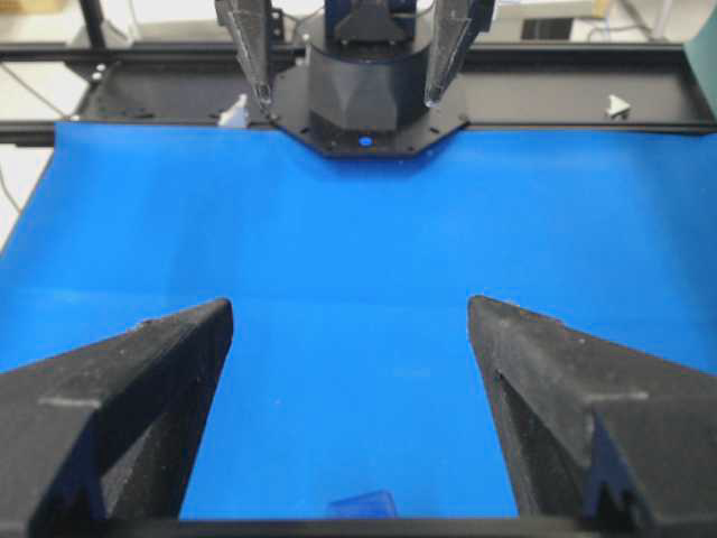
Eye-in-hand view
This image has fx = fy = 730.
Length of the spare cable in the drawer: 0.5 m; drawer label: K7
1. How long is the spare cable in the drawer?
The spare cable in the drawer is 0.5 m long.
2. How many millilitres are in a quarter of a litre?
250 millilitres
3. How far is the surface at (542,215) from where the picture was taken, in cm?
64.1
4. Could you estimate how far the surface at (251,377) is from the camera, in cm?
52.6
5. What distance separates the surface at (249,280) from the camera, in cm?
59.2
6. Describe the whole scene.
A blue sheet covers most of the work surface, with a small blue object at the bottom between two large dark gripper fingers. At the back, a black round base sits on a dark plate in front of a dark rail. A few small whitish pieces lie near the back edge.
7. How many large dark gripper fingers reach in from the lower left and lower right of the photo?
Two fingers
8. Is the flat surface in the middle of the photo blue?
Yes, the flat surface in the middle is blue.
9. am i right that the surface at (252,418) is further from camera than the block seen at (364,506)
yes
